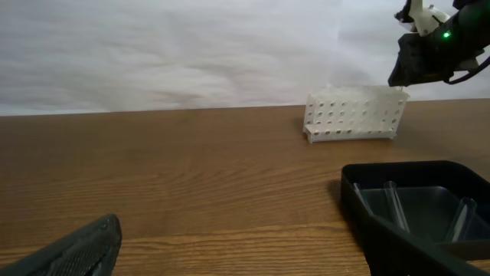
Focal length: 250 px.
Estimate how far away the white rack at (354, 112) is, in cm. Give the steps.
Physical size ≈ 19.3 cm
Opposite edges: (305, 115), (403, 111)
Size in pixels = sqrt((403 - 305)^2 + (115 - 111)^2) = 98 px
Depth = focal length * physical size / size in pixels = 250 * 19.3 / 98 = 49.2 cm
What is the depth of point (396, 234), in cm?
7.8
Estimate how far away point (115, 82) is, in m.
0.578
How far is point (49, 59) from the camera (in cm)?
53.8
